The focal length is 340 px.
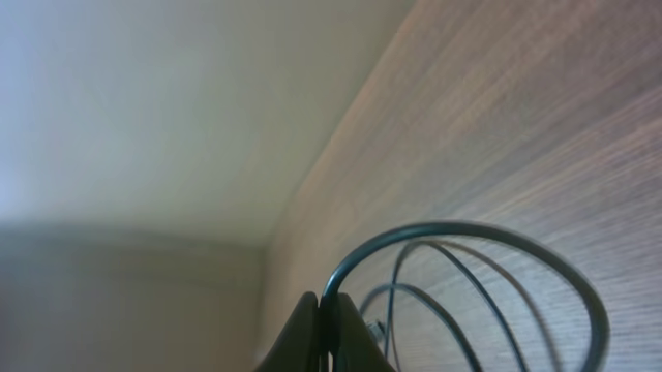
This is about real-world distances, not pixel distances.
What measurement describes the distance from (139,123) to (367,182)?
1.229 ft

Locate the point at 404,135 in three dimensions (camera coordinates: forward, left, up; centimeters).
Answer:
(31.1, -7.2, 4.6)

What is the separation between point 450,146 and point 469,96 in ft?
0.121

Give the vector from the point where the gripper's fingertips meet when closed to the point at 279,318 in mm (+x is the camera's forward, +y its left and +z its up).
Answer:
(537, 90, -218)

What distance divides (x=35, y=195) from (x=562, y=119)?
904 millimetres

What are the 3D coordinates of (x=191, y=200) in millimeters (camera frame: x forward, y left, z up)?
(720, 292, -34)

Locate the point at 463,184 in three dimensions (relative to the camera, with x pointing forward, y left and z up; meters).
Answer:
(0.227, -0.092, 0.000)

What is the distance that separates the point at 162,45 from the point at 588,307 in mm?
453

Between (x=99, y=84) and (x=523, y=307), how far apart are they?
0.528 m

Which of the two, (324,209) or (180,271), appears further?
(180,271)

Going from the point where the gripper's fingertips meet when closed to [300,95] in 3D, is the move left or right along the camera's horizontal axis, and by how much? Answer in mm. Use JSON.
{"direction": "left", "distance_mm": 38}

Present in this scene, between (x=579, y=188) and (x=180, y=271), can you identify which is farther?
(x=180, y=271)

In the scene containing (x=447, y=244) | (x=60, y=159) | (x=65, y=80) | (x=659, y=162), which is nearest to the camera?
(x=659, y=162)

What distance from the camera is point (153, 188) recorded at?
675mm

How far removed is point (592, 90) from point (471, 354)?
15.5cm

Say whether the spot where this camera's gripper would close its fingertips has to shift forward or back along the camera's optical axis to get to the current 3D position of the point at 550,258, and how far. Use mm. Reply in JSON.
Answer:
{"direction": "forward", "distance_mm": 66}

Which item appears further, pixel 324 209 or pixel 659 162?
pixel 324 209

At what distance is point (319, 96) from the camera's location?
1.537 ft

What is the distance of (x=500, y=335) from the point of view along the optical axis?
180 millimetres

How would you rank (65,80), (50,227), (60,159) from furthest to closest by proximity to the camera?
(50,227) > (60,159) > (65,80)

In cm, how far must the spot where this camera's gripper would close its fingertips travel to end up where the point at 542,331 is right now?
12.6

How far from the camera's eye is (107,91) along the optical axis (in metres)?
0.457

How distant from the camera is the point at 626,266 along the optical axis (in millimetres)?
131

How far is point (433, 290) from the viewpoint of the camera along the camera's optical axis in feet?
0.776

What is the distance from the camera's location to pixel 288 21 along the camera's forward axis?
1.211 ft

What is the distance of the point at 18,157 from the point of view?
0.583 metres

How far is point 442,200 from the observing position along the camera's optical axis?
0.245 metres
